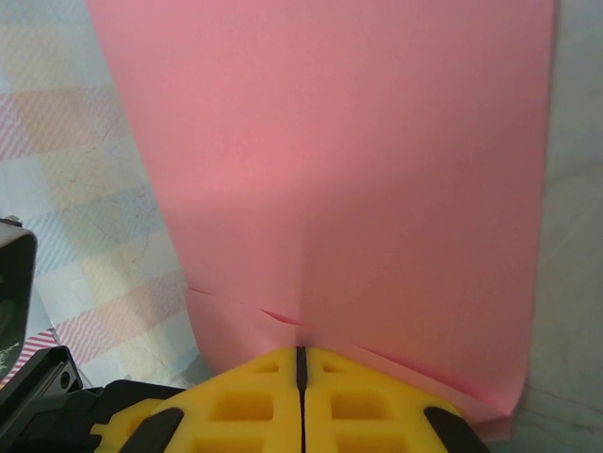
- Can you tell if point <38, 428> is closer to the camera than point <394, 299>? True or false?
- false
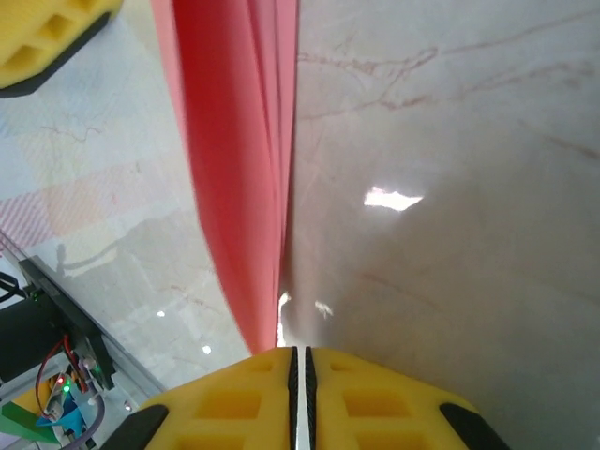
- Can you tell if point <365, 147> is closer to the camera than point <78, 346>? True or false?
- true
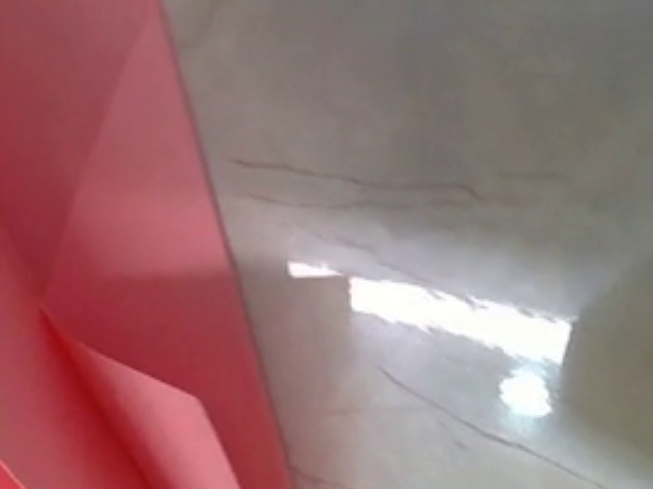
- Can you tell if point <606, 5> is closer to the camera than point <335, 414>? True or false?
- true
